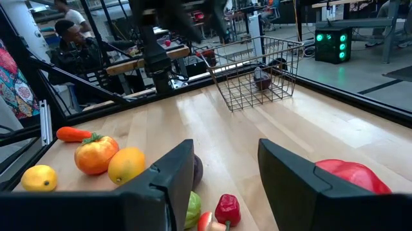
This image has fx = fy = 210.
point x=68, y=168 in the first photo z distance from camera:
463 mm.
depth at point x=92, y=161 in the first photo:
383 mm.
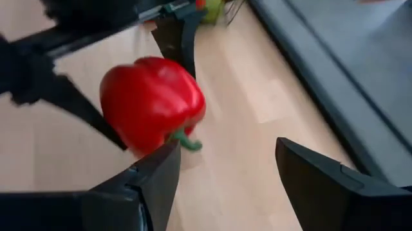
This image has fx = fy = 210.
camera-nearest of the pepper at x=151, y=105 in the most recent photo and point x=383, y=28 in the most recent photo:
The pepper at x=151, y=105 in the most recent photo.
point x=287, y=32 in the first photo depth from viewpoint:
4380 mm.
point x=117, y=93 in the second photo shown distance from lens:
145 mm.
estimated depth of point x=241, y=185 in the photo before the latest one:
295 mm.
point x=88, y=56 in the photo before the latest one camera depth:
2084 mm.
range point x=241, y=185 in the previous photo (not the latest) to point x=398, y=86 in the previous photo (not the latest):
2718 mm.
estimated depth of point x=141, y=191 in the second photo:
61 mm.
